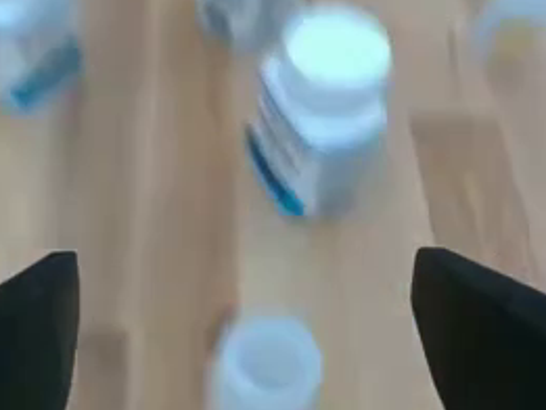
The spot at 354,80 is at a depth of 9.4 in.
The spot at 473,346 is at a depth of 3.7 in.
The spot at 515,256 is at a depth of 12.4 in.
The spot at 65,289 is at a depth of 3.6 in.
The spot at 415,139 is at a depth of 13.4 in.
